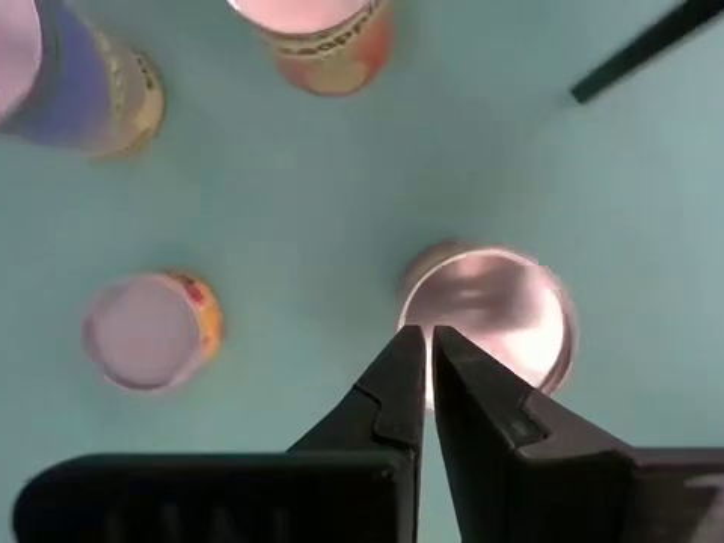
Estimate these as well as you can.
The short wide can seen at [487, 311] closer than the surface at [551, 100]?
yep
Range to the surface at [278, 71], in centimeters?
roughly 26.7 centimetres
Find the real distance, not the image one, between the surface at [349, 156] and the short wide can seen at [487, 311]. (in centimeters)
roughly 13.4 centimetres
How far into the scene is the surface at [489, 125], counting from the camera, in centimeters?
roughly 26.7 centimetres
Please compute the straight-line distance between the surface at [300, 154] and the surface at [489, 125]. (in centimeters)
roughly 10.5 centimetres
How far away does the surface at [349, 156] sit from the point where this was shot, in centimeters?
roughly 27.4 centimetres
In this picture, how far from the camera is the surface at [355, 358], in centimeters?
roughly 28.6 centimetres
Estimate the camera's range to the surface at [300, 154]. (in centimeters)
roughly 27.6 centimetres
